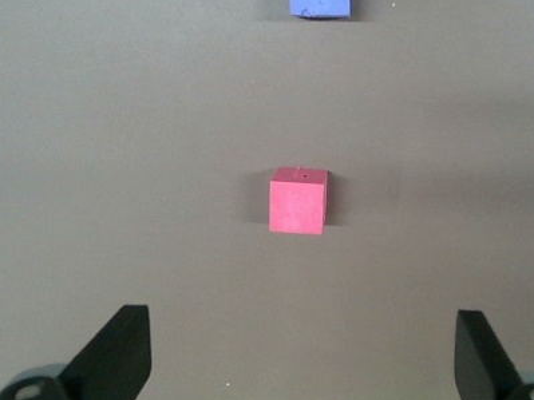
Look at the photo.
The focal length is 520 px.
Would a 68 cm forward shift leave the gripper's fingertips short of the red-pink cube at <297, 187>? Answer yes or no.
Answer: no
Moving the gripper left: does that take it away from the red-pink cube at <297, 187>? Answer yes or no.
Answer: no
